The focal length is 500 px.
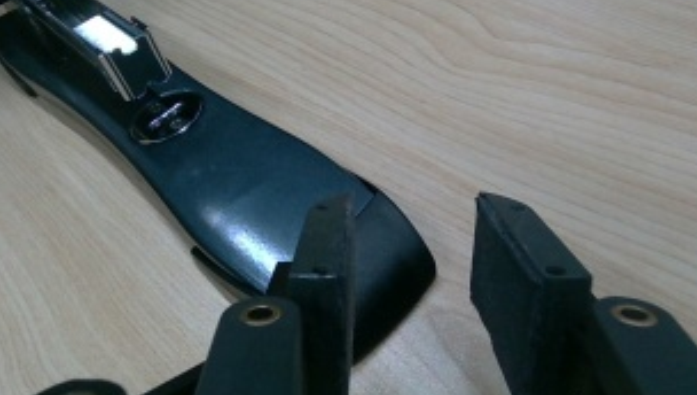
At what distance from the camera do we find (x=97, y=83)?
0.195 metres

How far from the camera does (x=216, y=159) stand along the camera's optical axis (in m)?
0.164

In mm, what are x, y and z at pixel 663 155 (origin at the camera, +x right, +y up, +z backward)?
(103, 14, -157)

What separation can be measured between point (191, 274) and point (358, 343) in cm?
5.9

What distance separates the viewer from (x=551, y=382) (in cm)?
7.4

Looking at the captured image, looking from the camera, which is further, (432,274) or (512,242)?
(432,274)

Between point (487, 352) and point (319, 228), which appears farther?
point (487, 352)

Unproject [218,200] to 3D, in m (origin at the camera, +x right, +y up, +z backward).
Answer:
(-0.039, -0.001, -0.154)

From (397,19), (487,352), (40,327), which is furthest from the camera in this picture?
(397,19)

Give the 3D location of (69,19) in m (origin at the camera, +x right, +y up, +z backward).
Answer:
(-0.096, 0.061, -0.176)

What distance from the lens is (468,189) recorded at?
0.161 meters

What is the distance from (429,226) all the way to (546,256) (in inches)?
3.11

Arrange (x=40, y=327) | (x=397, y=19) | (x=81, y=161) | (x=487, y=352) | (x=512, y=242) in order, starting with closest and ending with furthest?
1. (x=512, y=242)
2. (x=487, y=352)
3. (x=40, y=327)
4. (x=81, y=161)
5. (x=397, y=19)

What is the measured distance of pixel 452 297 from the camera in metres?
0.139

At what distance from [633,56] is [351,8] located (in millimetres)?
125

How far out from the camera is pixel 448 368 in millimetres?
127

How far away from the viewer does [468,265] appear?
14.4 cm

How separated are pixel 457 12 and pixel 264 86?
0.304 ft

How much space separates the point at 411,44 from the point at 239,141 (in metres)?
0.090

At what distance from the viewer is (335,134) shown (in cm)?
18.6

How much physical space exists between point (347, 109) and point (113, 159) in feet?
0.301

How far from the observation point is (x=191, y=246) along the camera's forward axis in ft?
0.536

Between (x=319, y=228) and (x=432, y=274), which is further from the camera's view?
(x=432, y=274)
